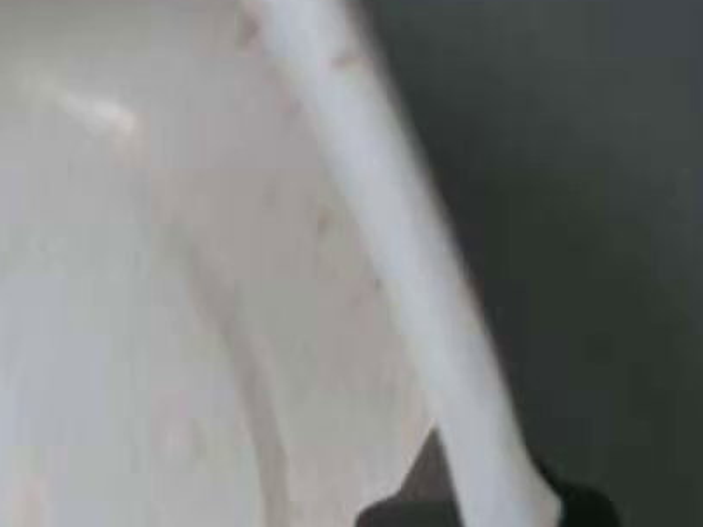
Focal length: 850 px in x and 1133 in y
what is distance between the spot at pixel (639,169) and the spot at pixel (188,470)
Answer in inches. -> 4.0 inches
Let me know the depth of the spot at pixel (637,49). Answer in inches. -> 6.5 inches
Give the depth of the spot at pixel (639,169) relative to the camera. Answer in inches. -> 6.6 inches
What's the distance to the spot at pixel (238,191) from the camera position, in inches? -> 6.4 inches
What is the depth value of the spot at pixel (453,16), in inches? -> 6.9 inches
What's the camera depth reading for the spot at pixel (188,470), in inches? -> 6.7 inches
